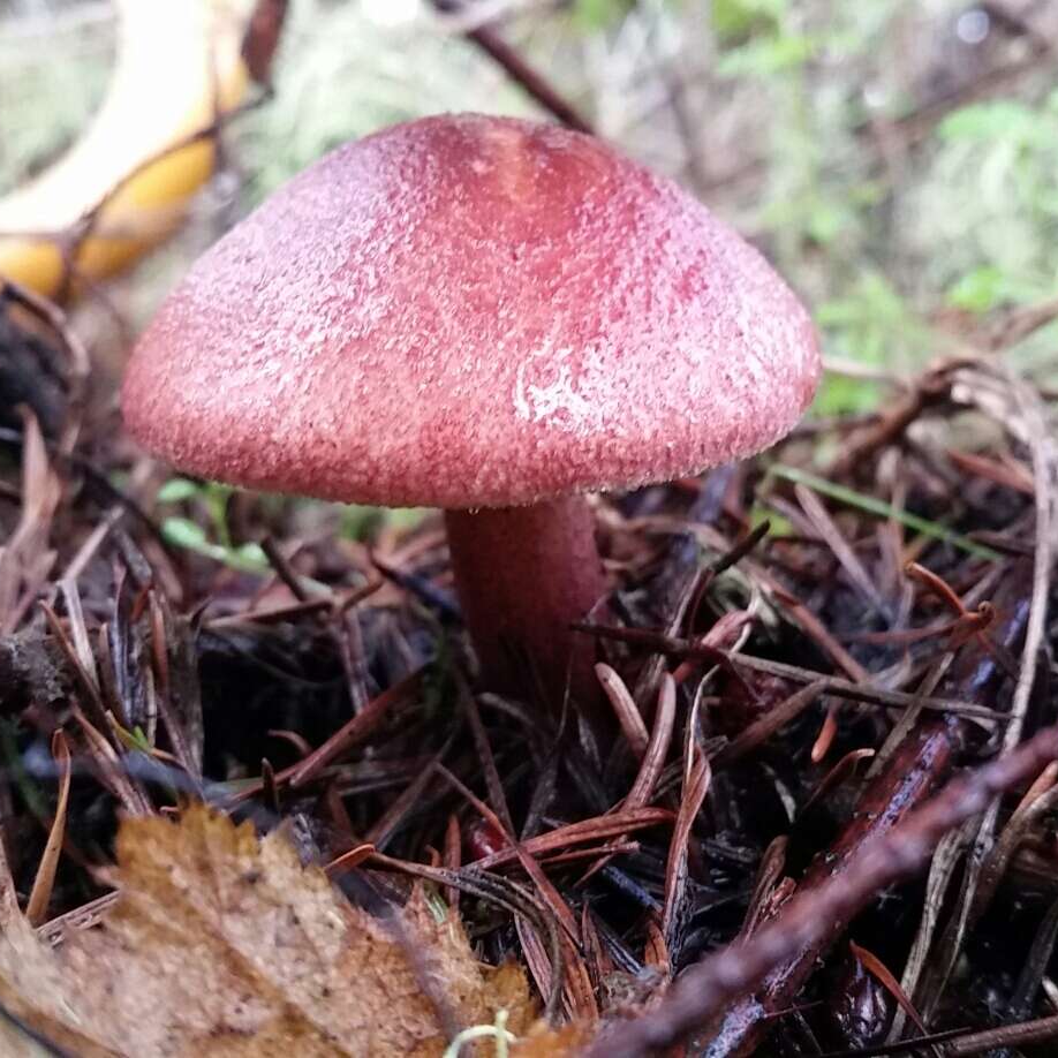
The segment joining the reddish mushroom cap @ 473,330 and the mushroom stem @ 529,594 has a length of 3.6 centimeters.
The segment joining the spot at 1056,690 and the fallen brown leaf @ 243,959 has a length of 7.6 centimeters.
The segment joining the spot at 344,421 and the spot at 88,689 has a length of 3.3 centimeters.
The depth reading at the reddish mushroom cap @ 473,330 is 10.4 centimeters.
